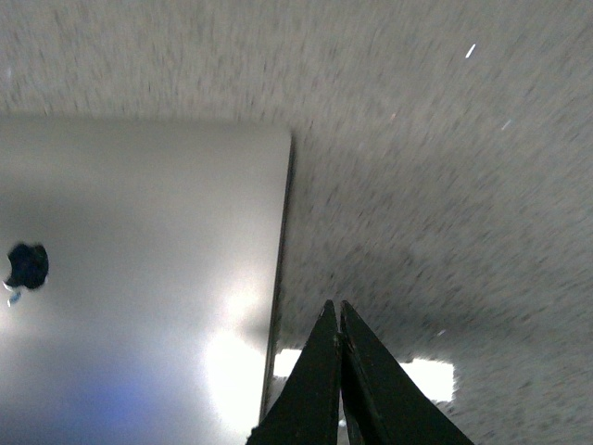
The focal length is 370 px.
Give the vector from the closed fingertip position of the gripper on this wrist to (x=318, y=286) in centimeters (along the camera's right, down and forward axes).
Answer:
(0.4, 1.0, 10.6)

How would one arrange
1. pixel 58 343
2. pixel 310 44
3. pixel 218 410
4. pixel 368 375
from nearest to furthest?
1. pixel 368 375
2. pixel 218 410
3. pixel 58 343
4. pixel 310 44

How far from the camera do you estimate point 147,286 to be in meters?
0.20

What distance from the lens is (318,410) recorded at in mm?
63

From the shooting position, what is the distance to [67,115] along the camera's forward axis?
0.795ft

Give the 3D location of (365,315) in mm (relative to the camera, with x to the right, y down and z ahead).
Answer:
(37, 48, 202)

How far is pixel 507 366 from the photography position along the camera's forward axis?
0.19 m

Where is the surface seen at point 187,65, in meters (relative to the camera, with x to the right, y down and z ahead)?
(-0.074, -0.109, 0.248)

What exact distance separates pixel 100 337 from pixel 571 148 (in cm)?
28.2

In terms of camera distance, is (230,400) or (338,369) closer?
(338,369)

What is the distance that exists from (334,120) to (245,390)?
0.16 m

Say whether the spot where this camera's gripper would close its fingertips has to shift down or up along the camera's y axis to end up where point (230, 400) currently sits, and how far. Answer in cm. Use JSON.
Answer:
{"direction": "down", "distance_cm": 6.4}

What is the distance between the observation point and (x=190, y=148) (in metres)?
0.22

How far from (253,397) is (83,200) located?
15.5 centimetres

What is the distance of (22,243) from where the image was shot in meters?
0.22

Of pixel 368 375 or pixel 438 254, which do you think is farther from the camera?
pixel 438 254

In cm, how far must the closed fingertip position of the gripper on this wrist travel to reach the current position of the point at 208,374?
11.5

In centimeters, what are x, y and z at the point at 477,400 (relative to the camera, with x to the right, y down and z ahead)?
(9.2, 8.9, 18.7)

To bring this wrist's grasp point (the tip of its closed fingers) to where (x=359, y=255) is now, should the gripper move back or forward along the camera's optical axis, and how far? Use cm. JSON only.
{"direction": "forward", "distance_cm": 10.8}

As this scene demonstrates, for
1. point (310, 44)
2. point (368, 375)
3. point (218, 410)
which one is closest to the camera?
point (368, 375)

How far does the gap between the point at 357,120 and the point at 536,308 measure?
5.64 inches

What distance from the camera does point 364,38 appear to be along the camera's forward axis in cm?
23.4

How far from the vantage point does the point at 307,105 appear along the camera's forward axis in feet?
0.76

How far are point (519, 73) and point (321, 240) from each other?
0.506ft

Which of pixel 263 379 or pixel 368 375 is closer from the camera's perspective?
pixel 368 375

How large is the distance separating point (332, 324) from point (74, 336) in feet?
0.59

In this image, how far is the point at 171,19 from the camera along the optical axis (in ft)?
0.84
